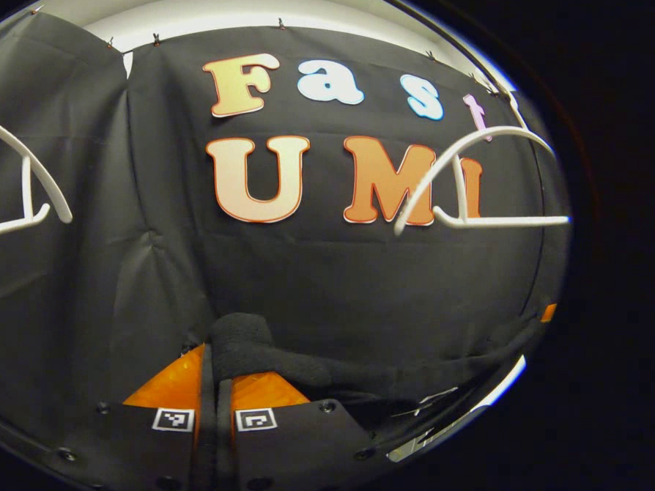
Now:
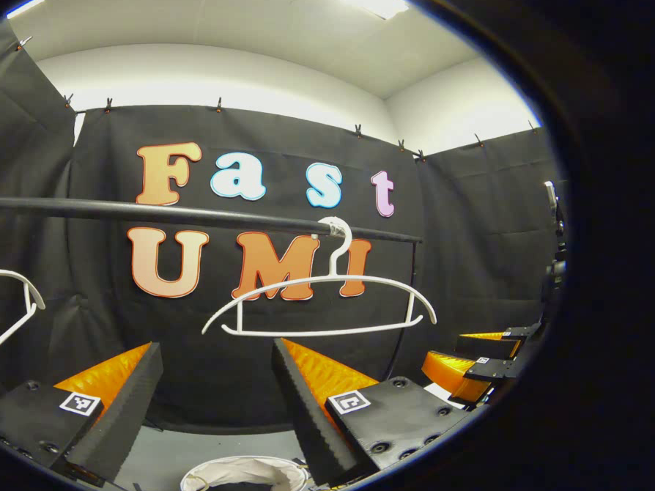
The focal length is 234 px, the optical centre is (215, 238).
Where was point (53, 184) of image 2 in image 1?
[108, 113]
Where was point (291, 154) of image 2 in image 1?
[378, 64]
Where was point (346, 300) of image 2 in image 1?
[464, 232]
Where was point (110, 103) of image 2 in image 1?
[157, 38]
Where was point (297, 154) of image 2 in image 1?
[384, 65]
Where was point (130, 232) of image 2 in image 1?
[210, 146]
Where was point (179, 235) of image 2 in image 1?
[271, 142]
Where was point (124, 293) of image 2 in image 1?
[206, 226]
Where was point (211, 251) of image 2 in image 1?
[314, 160]
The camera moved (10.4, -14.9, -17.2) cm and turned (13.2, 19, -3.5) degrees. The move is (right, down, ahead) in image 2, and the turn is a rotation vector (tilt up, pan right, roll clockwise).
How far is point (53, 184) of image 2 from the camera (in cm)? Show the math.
Match in image 1: (108, 113)
Lens distortion: too large to triangulate
Estimated depth ≈ 81.1 cm
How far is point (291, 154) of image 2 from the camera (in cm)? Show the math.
Match in image 1: (378, 64)
Lens distortion: too large to triangulate
Estimated depth ≈ 98.6 cm
